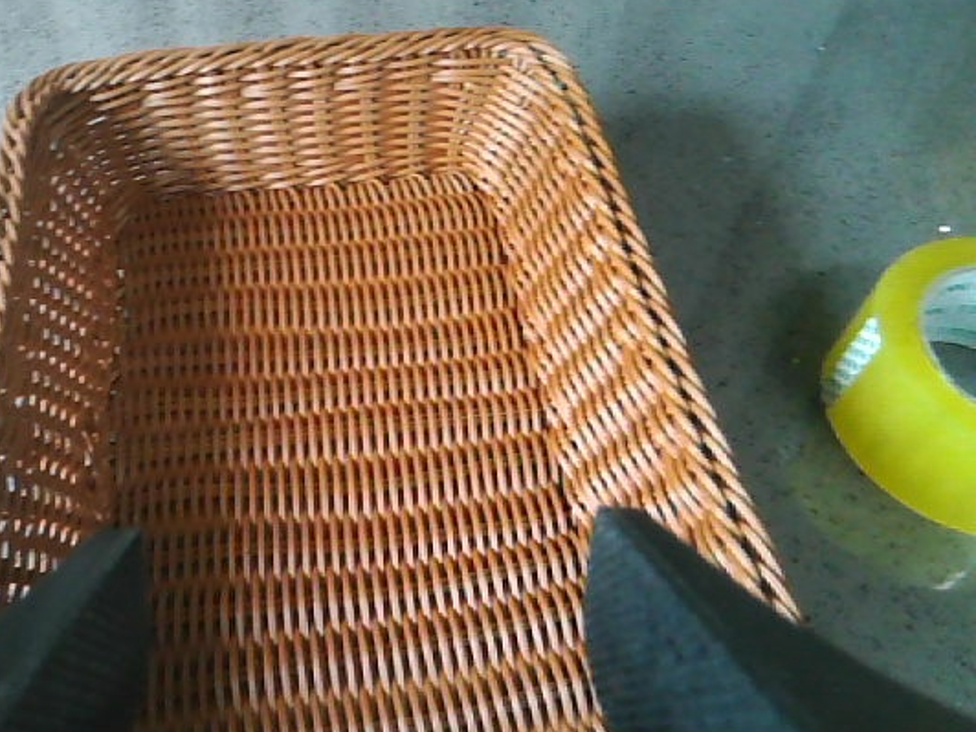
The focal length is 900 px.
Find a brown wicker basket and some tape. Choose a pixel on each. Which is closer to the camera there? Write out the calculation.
Brown wicker basket: at (321, 321), depth ≈ 38.2 cm
Tape: at (899, 415), depth ≈ 32.7 cm
Comparison: 32.7 < 38.2
Closer: tape
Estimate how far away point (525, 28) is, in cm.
52.4
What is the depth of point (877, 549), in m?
0.336
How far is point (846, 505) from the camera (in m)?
0.347
